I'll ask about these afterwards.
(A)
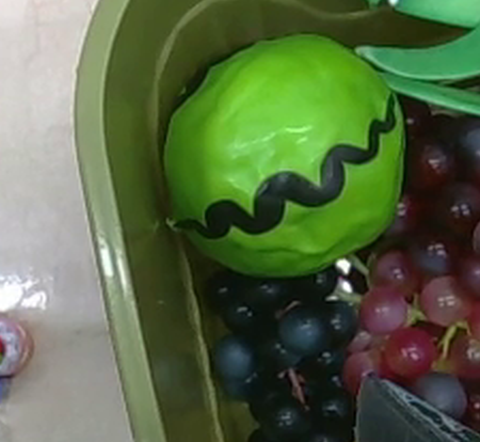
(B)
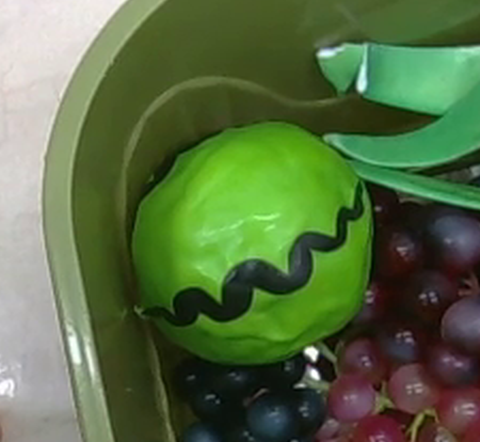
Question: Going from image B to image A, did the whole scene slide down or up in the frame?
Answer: up

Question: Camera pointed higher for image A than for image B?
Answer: no

